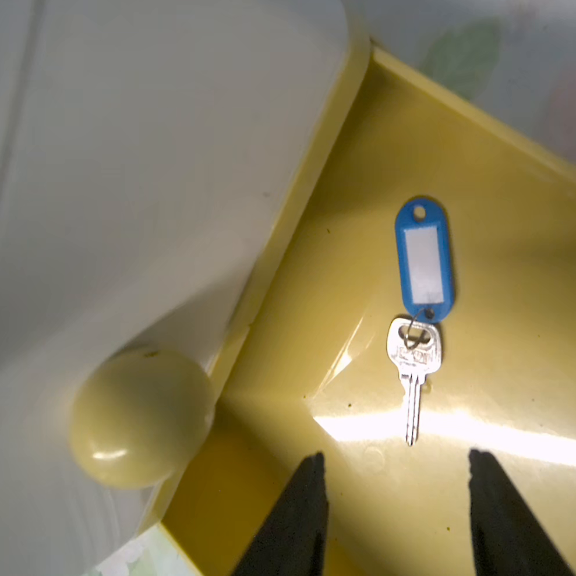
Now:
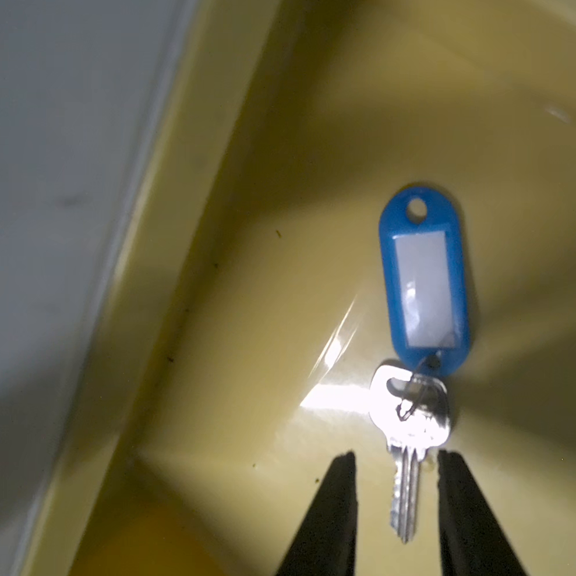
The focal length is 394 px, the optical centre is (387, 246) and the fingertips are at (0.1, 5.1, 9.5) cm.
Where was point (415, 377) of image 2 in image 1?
[417, 325]
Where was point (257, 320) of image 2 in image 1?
[311, 291]
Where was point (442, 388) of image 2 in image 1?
[435, 332]
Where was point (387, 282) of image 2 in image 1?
[400, 261]
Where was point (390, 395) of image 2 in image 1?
[400, 338]
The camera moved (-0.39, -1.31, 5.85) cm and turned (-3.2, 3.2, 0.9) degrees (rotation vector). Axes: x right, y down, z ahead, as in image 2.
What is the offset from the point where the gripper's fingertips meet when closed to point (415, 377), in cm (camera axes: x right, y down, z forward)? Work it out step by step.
Match in image 1: (417, 325)
Lens distortion: small
Without the rotation = (417, 325) rotated by (3.2, -3.2, -0.9) degrees = (396, 302)
Parallax in y = 302 − 377 = -75 px
Pixels from centre = 302 − 246 = 56 px
Depth = (focal length × move down − pixels from centre × move ahead) ÷ parallax = (394 × (-1.31) − 56 × 5.85) ÷ (-75) = (-516.14 − 327.6) ÷ (-75) = -843.74 ÷ (-75) = 11.2 cm
Right of the camera ≈ 0.8 cm
Down from the camera ≈ 3.5 cm
From the fingertips = (right, down, depth) − fingertips = (0.8, 3.5, 11.2) − (0.1, 5.1, 9.5) = (0.7, -1.6, 1.7) cm
Between the fingers? no
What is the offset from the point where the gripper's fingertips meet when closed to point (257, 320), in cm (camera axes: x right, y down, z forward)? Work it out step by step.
Match in image 1: (311, 291)
Lens distortion: small
Without the rotation = (311, 291) rotated by (3.2, -3.2, -0.9) degrees = (289, 271)
Parallax in y = 271 − 320 = -49 px
Pixels from centre = 271 − 246 = 25 px
Depth = (focal length × move down − pixels from centre × move ahead) ÷ parallax = (394 × (-1.31) − 25 × 5.85) ÷ (-49) = (-516.14 − 146.25) ÷ (-49) = -662.39 ÷ (-49) = 13.5 cm
Right of the camera = (x − centre x) × depth ÷ focal length = (257 − 387) × 13.5 ÷ 394 = -4.5 cm
Down from the camera = (y − centre y) × depth ÷ focal length = (320 − 246) × 13.5 ÷ 394 = 2.5 cm
From the fingertips = (right, down, depth) − fingertips = (-4.5, 2.5, 13.5) − (0.1, 5.1, 9.5) = (-4.6, -2.6, 4.0) cm
Between the fingers? no
